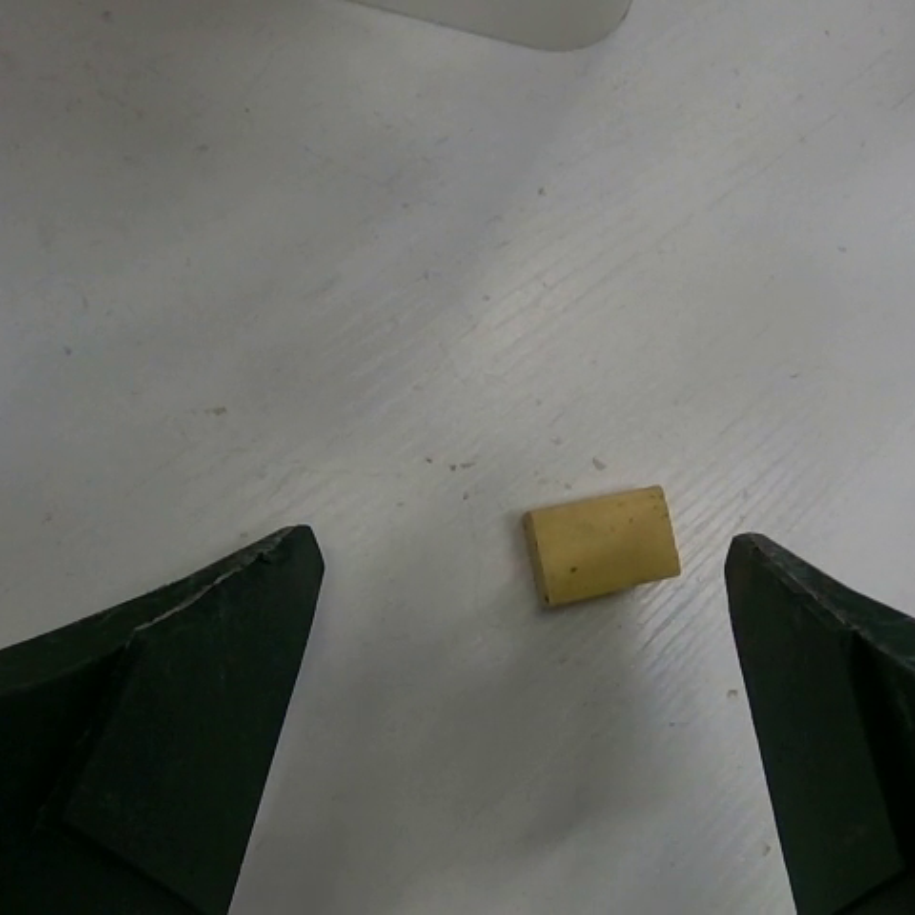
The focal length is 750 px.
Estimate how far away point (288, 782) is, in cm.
16.0
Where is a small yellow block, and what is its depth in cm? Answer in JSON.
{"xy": [605, 544], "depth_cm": 17.0}
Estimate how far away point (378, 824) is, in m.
0.16
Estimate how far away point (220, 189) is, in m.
0.18
